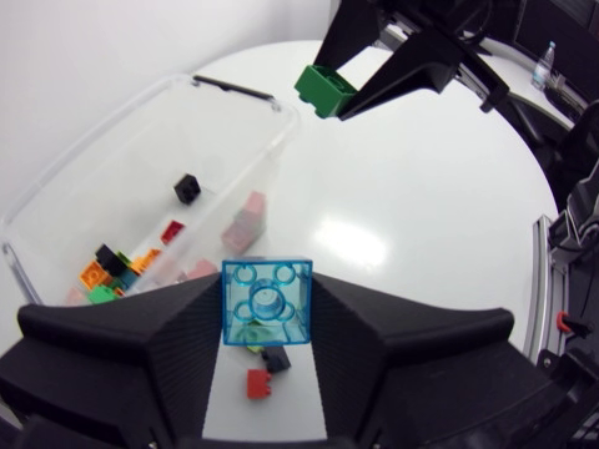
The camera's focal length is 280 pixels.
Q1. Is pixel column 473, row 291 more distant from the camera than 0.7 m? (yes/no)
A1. No

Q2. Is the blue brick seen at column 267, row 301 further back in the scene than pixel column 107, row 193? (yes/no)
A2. No

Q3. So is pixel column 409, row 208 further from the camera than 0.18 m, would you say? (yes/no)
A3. Yes

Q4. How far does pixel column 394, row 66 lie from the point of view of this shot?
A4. About 0.143 m

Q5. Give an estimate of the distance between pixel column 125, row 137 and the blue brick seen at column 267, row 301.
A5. About 0.277 m

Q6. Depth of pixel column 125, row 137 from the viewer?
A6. About 0.263 m

